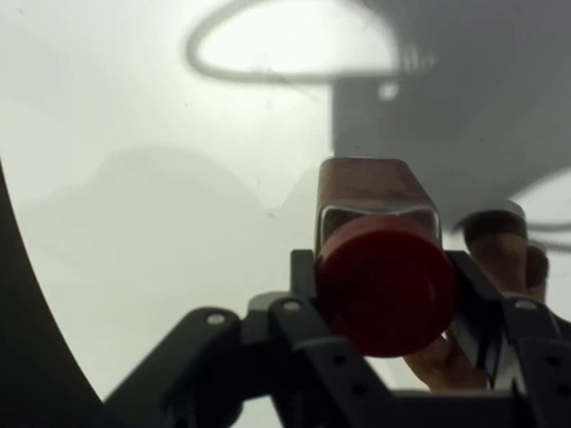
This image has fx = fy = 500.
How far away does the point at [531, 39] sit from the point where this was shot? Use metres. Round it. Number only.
0.24

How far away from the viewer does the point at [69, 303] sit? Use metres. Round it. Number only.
0.35

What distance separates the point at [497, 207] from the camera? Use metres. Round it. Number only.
0.28

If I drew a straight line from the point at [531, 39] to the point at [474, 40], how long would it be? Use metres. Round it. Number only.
0.03

